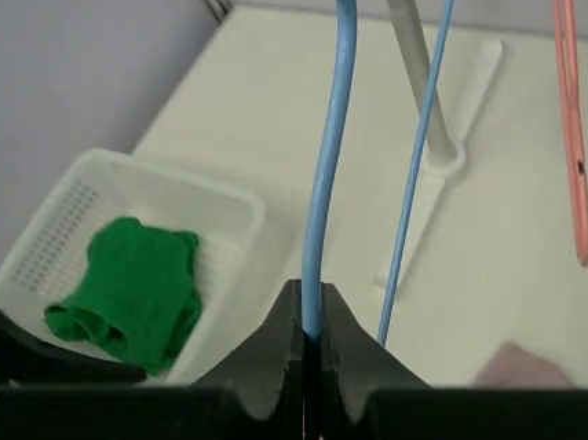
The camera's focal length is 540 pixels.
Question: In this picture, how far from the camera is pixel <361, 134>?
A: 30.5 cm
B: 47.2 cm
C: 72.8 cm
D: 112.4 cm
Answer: C

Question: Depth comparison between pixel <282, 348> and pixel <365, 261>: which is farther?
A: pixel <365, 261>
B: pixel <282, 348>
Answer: A

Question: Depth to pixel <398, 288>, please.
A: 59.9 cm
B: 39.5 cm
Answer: A

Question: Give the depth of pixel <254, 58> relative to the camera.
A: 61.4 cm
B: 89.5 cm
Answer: B

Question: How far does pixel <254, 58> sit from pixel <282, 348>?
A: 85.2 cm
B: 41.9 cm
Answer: A

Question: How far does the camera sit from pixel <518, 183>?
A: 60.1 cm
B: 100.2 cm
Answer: A

